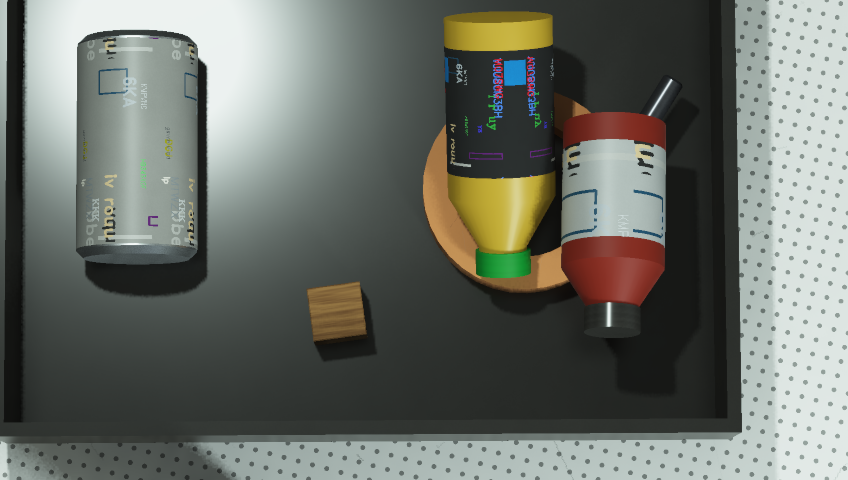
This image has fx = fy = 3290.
the block at (336, 313) observed depth ... 1.8 m
distance from camera to the point at (344, 150) ... 1.8 m
the can at (137, 147) depth from viewpoint ... 1.8 m
the point at (734, 328) observed depth ... 1.8 m
